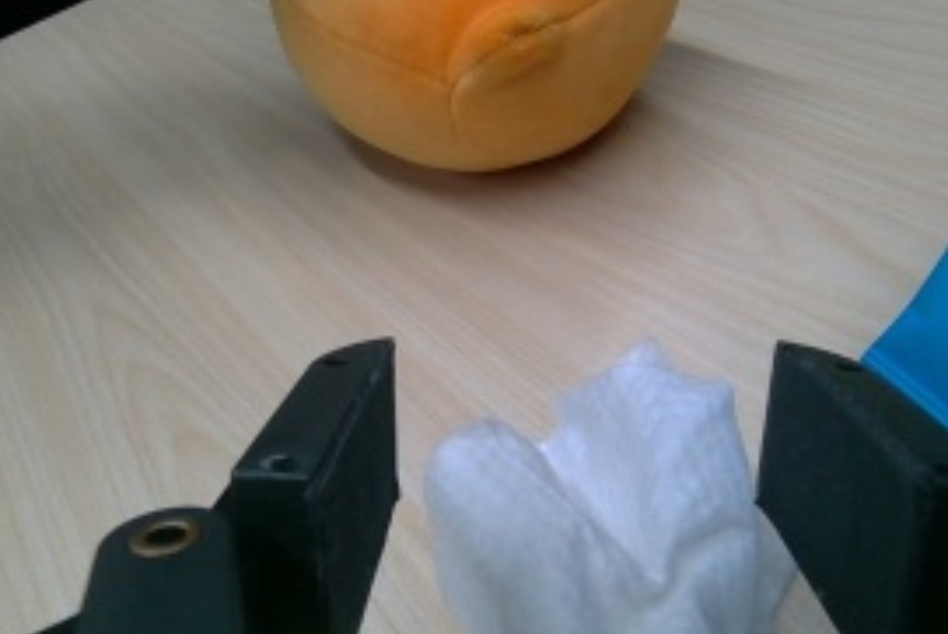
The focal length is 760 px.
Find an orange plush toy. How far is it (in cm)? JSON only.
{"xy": [474, 29], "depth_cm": 21.5}
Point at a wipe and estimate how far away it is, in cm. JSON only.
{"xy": [613, 558], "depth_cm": 11.4}
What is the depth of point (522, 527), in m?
0.118
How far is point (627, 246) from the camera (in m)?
0.241
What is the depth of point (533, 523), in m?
0.118
